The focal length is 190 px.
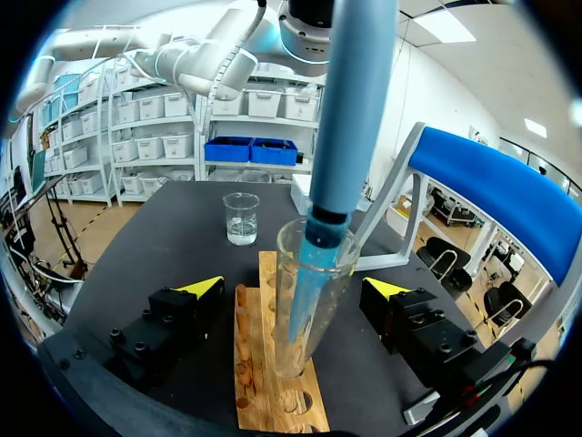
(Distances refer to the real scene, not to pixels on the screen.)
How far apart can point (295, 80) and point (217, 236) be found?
1.62 metres

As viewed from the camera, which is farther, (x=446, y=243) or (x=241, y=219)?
(x=446, y=243)

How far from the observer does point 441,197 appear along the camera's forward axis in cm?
240.6

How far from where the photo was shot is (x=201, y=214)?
420 mm

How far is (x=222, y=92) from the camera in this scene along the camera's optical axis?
23.3 centimetres

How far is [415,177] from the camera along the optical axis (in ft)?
0.87

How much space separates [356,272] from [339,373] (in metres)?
0.19

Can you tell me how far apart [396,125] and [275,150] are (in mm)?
1885

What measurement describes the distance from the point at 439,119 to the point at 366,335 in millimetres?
3564

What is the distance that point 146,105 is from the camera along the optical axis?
122.0 centimetres

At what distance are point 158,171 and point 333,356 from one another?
7.417 feet

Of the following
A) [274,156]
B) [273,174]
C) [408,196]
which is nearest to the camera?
[274,156]

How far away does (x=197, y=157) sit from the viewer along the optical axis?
157.3cm

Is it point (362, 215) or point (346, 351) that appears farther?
point (362, 215)

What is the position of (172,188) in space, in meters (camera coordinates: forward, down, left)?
(0.517, -0.076, 0.389)

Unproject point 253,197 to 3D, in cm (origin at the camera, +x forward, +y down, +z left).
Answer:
(35.1, -2.9, 7.8)

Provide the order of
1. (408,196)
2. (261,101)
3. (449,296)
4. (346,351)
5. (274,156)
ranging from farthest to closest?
(408,196) → (274,156) → (261,101) → (449,296) → (346,351)

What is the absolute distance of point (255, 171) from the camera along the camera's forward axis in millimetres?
2069

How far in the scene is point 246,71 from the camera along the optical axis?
23.2cm

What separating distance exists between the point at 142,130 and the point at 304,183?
2.37m

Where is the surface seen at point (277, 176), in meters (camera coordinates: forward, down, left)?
(2.173, -0.421, 0.198)

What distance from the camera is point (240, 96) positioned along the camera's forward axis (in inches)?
51.59

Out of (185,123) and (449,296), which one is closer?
(449,296)
